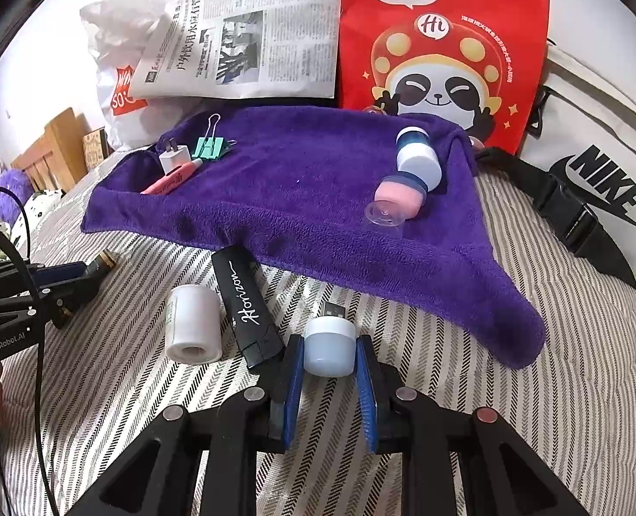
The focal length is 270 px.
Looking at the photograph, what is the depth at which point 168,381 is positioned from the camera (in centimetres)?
11.2

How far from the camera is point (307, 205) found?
7.71 inches

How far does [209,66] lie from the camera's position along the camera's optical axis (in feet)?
0.863

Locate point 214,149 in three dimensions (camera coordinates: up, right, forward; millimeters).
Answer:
(120, -114, 261)

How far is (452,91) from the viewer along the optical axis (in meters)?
0.221

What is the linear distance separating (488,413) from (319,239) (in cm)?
10.5

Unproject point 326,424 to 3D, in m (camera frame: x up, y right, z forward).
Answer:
(-0.072, 0.003, 0.099)

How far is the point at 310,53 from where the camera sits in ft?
0.793

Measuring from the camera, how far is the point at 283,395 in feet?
0.247

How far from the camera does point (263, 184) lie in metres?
0.219

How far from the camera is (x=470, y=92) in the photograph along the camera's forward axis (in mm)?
213

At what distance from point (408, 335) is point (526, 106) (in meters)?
0.290

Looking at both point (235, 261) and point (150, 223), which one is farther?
point (150, 223)

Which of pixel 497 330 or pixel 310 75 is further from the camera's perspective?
pixel 310 75

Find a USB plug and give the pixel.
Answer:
(335, 310)

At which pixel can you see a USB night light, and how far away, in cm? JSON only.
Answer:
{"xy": [329, 344], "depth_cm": 10.7}

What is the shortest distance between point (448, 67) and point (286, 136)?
202 mm

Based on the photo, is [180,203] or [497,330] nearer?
[497,330]

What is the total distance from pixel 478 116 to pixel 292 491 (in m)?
0.354
